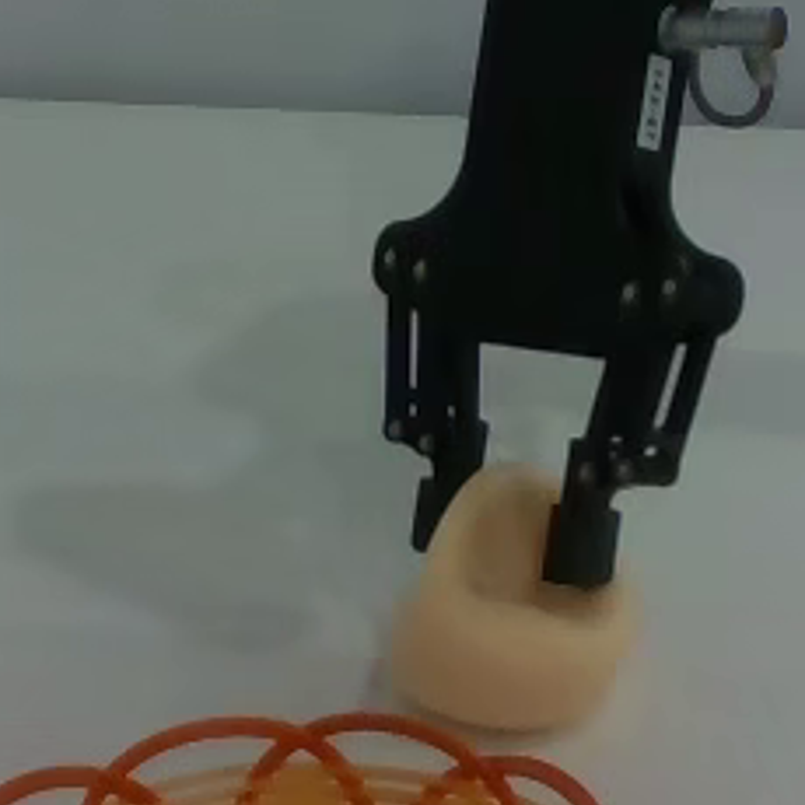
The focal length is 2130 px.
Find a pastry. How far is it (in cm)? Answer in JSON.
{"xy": [509, 642], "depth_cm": 48.0}
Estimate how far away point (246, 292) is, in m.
0.742
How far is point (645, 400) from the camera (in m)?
0.465
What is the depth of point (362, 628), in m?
0.535
